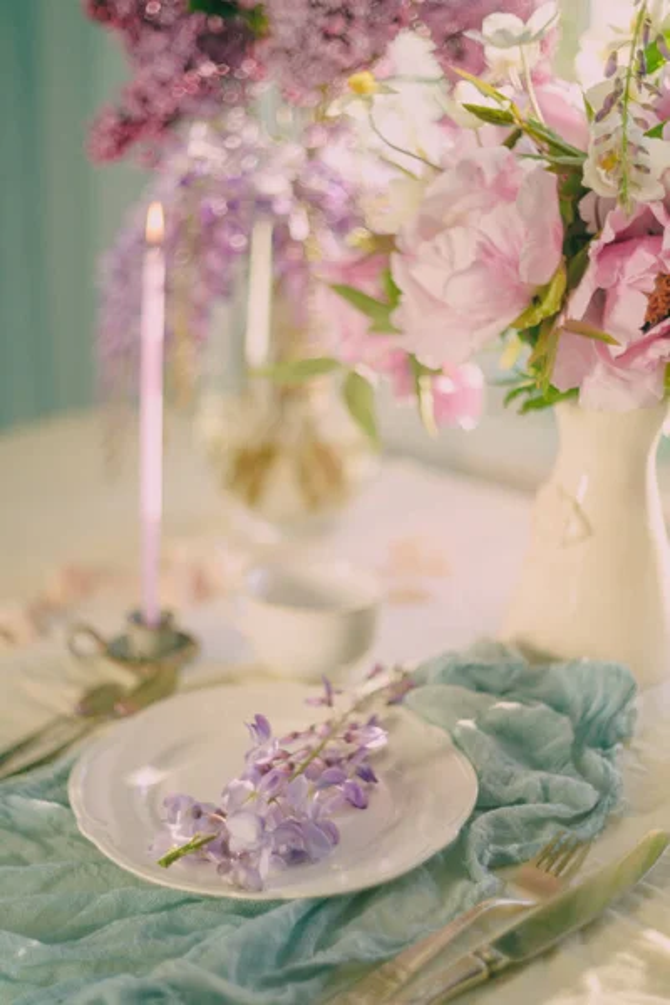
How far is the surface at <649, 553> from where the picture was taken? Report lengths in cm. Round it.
It's about 100 cm away.
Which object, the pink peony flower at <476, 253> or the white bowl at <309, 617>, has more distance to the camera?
My answer is the white bowl.
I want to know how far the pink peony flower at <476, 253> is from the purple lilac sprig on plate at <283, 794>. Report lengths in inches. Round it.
12 in
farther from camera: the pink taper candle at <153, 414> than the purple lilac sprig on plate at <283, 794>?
Yes
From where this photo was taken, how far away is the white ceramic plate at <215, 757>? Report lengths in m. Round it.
0.96 m or so.
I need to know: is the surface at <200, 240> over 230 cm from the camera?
No
